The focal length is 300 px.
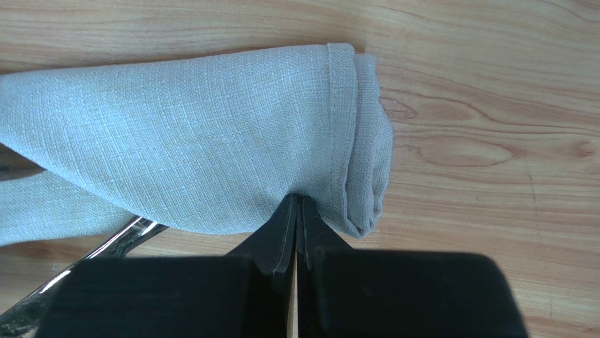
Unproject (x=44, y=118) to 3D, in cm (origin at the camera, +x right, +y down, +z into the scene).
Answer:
(-11.0, -2.2, 13.1)

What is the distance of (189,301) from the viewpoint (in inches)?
1.24

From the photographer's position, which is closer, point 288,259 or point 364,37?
point 288,259

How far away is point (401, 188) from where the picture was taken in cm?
15.3

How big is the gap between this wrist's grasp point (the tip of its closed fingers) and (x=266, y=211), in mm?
14

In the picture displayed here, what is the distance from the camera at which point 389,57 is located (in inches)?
5.02

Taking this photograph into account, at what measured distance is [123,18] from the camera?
0.418ft

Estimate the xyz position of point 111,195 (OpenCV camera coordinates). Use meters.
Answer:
(-0.087, 0.013, 0.141)

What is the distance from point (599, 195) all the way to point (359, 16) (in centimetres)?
14.7

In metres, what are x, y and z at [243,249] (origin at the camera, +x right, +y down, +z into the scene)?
(-0.015, 0.023, 0.084)

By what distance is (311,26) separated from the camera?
0.408 ft

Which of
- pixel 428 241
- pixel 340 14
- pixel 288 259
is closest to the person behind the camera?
pixel 288 259

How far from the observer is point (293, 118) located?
0.428 feet

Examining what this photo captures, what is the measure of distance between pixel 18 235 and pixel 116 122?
9.1 cm

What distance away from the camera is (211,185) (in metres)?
0.142

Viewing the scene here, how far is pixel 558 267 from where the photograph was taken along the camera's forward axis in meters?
0.168

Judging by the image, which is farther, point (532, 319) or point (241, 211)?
point (532, 319)

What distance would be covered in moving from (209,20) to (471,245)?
0.569 ft

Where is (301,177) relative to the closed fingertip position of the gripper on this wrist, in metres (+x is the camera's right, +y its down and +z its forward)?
(0.003, -0.013, -0.011)

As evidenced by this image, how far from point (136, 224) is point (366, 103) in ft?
0.425

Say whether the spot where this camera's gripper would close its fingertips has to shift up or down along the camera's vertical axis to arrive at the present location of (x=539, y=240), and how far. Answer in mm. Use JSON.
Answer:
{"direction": "down", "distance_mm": 22}

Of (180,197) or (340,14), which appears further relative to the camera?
(180,197)

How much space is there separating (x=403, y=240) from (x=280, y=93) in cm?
10.5

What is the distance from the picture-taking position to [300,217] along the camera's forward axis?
11.4cm

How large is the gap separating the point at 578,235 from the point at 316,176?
0.145m

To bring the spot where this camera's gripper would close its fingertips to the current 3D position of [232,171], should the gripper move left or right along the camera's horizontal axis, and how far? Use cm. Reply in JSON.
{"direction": "left", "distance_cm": 2.9}

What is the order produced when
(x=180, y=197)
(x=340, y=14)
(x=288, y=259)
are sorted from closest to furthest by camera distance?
(x=288, y=259), (x=340, y=14), (x=180, y=197)
